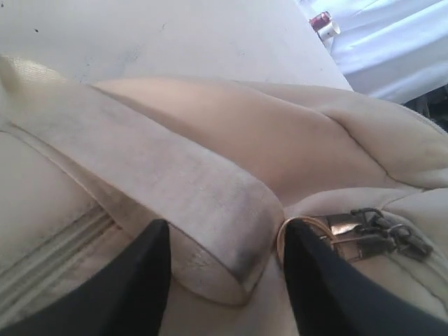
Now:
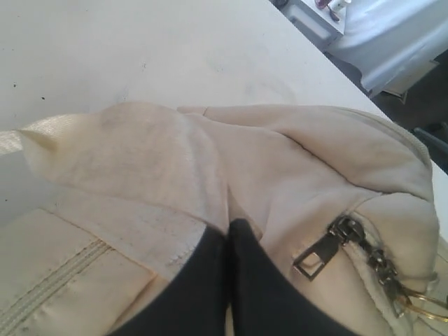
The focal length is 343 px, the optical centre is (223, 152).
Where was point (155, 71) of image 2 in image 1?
[174, 36]
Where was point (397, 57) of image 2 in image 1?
[373, 94]
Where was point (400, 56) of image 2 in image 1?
[376, 93]
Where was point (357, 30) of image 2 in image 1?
[341, 61]
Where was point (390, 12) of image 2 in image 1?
[375, 50]
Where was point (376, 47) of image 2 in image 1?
[356, 81]
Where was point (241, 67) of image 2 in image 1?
[262, 57]
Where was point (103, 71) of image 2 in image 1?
[115, 18]
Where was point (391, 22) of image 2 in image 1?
[374, 59]
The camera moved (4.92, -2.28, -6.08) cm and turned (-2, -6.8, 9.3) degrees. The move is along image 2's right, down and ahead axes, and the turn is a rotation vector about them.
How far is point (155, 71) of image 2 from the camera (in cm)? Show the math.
Same point in image 1: (174, 36)
Lens distortion: small
With the camera's turn undone = (174, 36) rotated by (2, 6.8, -9.3) degrees = (196, 30)
Shift in x = 196 - 155 = 41 px
Pixels from centre = 196 - 223 = -27 px
Depth = (focal length * move right - pixels from centre * move ahead) / shift = (343 * 4.92 - (-27) * (-6.08)) / 41 = (1687.56 - 164.16) / 41 = 1523.4 / 41 = 37.2 cm
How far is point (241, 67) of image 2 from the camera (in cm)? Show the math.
Same point in image 1: (262, 57)
Lens distortion: small
With the camera's turn undone = (262, 57) rotated by (2, 6.8, -9.3) degrees = (287, 34)
Shift in x = 287 - 241 = 46 px
Pixels from centre = 287 - 223 = 64 px
Depth = (focal length * move right - pixels from centre * move ahead) / shift = (343 * 4.92 - 64 * (-6.08)) / 46 = (1687.56 - (-389.12)) / 46 = 2076.68 / 46 = 45.1 cm
